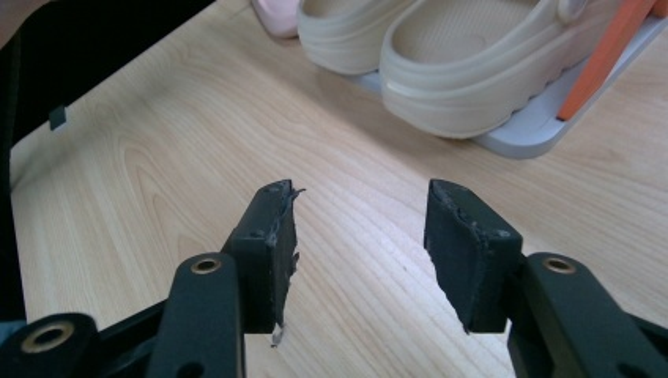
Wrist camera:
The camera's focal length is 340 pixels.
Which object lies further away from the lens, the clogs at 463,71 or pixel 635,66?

Pixel 635,66.

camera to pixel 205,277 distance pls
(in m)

0.067 meters.

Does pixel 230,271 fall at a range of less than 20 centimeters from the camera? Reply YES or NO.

YES.

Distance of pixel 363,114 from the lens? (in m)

0.272 meters.

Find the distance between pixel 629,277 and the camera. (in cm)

15.9 centimeters.

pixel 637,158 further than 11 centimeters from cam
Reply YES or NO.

YES.

